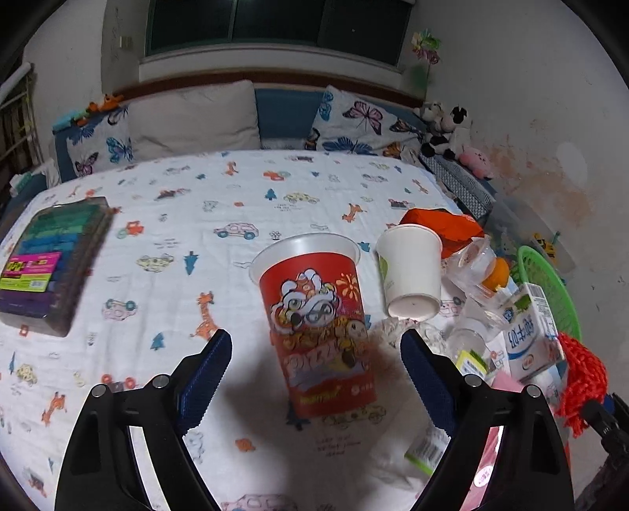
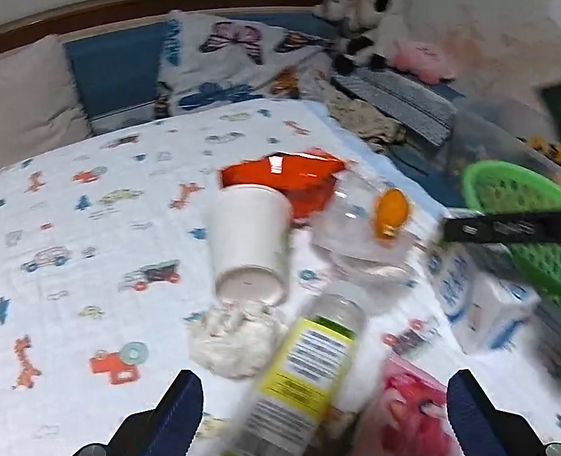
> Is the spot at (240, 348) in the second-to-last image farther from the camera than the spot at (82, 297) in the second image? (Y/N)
N.
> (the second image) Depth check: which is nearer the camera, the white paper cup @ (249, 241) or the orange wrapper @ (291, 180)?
white paper cup
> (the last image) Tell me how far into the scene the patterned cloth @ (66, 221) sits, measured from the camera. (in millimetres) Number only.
387
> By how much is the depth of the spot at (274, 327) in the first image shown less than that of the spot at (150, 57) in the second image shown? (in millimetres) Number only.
990
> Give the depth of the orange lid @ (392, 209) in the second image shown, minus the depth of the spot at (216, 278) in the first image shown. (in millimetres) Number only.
90
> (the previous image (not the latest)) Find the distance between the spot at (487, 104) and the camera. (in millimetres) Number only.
840
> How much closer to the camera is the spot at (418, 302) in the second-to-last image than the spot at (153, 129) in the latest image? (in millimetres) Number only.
363
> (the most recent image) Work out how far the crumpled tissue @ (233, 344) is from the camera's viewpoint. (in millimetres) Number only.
229
